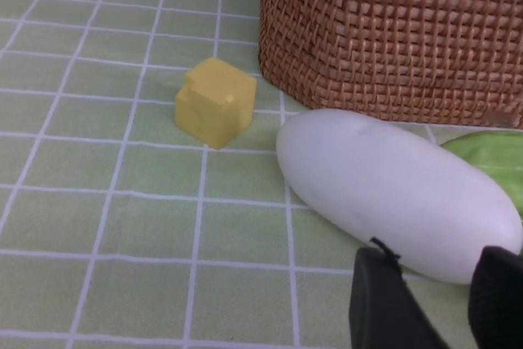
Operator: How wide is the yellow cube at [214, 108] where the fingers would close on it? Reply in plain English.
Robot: Probably around 1.9 inches.
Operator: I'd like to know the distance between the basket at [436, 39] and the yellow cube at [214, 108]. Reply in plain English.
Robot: 5.1 inches
